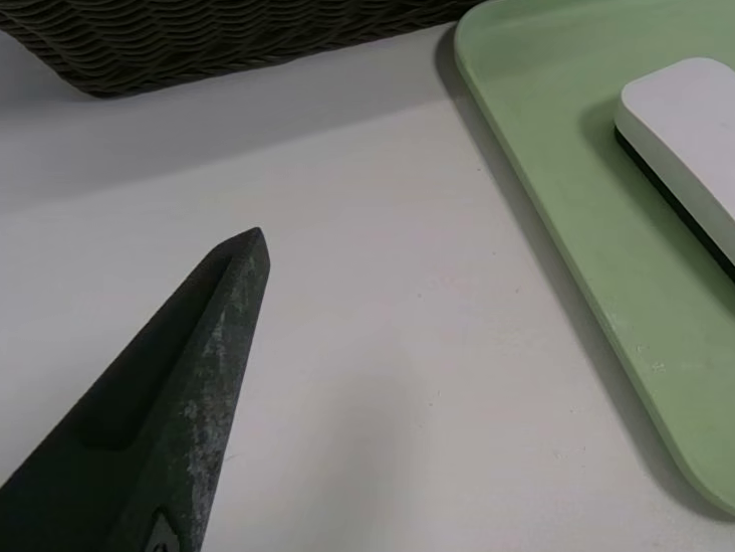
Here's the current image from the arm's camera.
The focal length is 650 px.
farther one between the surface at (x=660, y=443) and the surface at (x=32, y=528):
the surface at (x=660, y=443)
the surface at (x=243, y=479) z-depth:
0.230 metres
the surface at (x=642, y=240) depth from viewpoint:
0.265 metres
